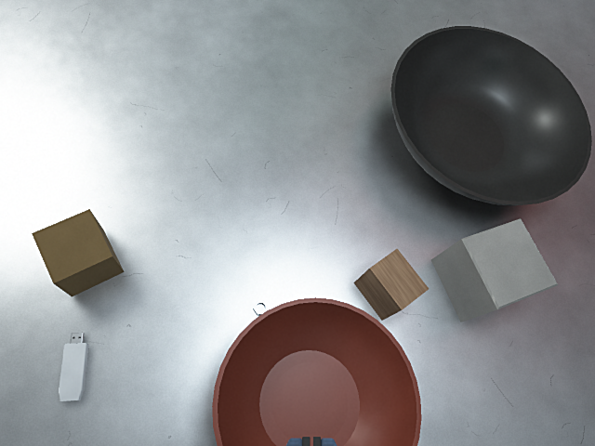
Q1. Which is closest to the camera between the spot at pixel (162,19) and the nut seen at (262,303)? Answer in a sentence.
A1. From the camera's viewpoint, the closer of the spot at pixel (162,19) and the nut seen at (262,303) is the nut seen at (262,303).

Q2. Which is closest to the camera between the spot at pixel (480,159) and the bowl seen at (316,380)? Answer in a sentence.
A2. From the camera's viewpoint, the closer of the spot at pixel (480,159) and the bowl seen at (316,380) is the bowl seen at (316,380).

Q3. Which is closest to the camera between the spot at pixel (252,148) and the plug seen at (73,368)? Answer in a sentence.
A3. From the camera's viewpoint, the closer of the spot at pixel (252,148) and the plug seen at (73,368) is the plug seen at (73,368).

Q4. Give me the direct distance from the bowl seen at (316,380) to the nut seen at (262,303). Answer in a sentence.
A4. The estimated distance from the nut seen at (262,303) to the bowl seen at (316,380) is 65 millimeters.

